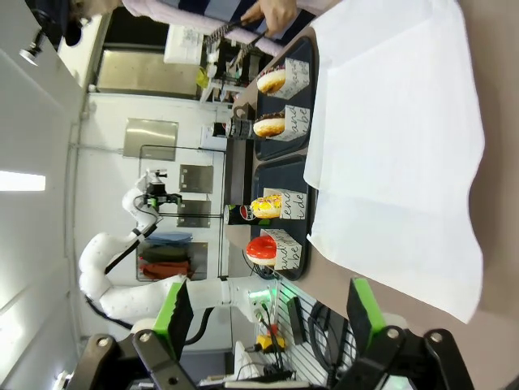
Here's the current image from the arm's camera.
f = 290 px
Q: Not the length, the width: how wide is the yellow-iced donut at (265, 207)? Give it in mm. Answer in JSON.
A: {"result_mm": 41}
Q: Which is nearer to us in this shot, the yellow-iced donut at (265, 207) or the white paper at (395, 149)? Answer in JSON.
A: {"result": "white paper"}
